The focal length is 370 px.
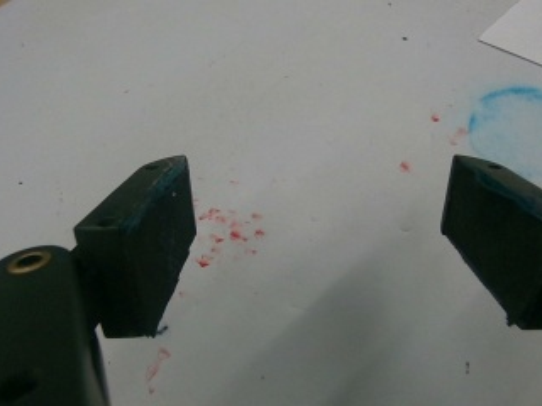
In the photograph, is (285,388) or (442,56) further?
(442,56)

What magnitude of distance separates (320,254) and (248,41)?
0.478ft

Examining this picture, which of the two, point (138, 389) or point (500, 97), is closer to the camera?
point (138, 389)

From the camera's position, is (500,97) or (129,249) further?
(500,97)

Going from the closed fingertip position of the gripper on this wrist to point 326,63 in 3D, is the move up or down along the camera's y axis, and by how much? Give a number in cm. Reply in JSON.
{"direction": "up", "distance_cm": 7.0}

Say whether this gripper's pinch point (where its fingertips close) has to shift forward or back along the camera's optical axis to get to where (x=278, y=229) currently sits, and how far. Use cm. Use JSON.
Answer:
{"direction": "forward", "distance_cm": 4.5}

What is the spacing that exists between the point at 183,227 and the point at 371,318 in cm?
7.1

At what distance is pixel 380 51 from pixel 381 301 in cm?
13.3

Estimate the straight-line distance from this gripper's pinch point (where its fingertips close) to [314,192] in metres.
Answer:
0.050

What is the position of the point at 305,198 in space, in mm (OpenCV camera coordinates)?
(15, -2, 156)

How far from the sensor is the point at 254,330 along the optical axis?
13.4 cm

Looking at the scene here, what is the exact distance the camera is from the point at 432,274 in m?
0.127

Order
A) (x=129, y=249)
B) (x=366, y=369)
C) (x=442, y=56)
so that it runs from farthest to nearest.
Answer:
(x=442, y=56) → (x=366, y=369) → (x=129, y=249)

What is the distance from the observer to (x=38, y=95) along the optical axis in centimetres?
24.6

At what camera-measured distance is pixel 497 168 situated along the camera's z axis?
90mm

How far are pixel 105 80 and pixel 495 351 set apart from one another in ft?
0.812

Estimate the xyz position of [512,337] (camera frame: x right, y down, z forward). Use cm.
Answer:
(7.7, 4.3, 11.1)

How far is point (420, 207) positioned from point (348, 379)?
0.228ft

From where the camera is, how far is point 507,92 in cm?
15.7

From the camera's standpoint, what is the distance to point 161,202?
9.0 cm

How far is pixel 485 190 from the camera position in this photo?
84 mm

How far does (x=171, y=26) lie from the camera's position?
25.1 cm

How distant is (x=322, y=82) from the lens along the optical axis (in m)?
0.189

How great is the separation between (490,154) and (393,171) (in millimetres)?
40

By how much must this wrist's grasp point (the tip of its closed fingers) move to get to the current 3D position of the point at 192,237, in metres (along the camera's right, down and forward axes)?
(-0.036, 0.015, 0.005)

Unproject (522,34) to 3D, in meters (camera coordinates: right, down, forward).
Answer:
(0.124, -0.084, 0.171)

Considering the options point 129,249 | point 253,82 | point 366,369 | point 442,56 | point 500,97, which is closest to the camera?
point 129,249
